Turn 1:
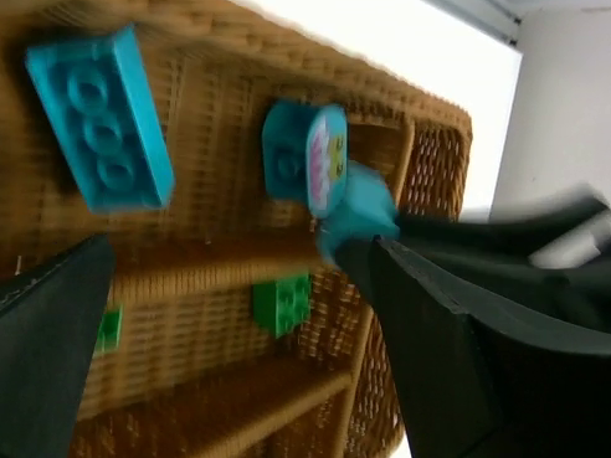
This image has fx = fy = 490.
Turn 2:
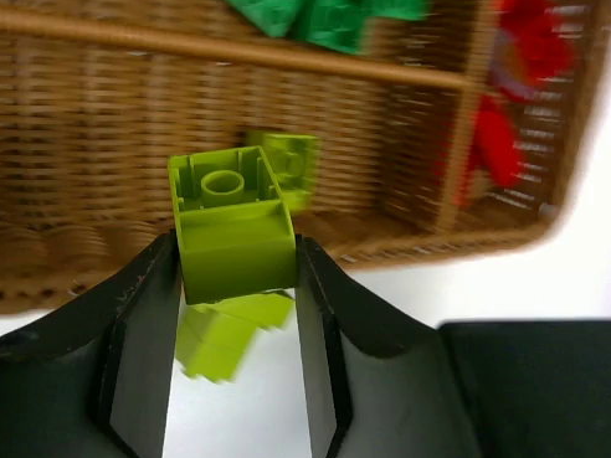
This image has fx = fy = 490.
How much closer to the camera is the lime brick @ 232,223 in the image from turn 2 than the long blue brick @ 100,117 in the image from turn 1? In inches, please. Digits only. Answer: 1.2
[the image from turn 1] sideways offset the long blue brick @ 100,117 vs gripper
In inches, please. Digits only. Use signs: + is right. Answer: -1.8
